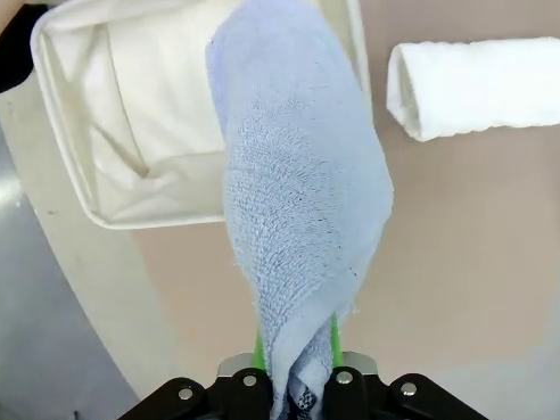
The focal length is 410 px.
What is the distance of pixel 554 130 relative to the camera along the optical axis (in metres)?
0.405

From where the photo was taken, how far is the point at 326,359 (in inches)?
4.47

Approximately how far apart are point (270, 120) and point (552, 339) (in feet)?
7.130

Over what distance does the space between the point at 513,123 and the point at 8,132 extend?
176.1cm

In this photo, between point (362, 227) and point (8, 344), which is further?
point (8, 344)

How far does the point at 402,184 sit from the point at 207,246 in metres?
0.256

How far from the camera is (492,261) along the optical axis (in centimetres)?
49.7

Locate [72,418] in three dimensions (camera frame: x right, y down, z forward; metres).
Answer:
(-1.554, 1.533, 2.522)

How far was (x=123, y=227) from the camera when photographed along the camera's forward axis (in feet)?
1.243

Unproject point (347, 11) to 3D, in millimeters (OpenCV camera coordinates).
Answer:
(47, -140, 265)

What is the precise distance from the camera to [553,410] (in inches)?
77.63

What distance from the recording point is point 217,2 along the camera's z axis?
0.381 metres

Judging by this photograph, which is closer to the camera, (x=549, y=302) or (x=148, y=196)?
(x=148, y=196)

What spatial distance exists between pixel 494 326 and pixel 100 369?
7.318 feet

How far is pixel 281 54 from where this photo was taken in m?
0.167

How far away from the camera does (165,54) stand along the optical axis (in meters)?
0.410

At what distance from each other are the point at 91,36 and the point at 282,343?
1.284 ft

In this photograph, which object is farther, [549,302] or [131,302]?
[131,302]

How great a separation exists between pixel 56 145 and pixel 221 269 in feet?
4.143

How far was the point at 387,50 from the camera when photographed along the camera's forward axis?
1.287ft

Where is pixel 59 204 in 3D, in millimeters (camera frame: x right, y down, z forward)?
(-936, -30, 1586)

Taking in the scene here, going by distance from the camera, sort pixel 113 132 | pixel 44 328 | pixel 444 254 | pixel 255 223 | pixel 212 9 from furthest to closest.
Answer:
pixel 44 328
pixel 444 254
pixel 113 132
pixel 212 9
pixel 255 223

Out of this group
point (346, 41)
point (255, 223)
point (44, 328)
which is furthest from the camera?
point (44, 328)
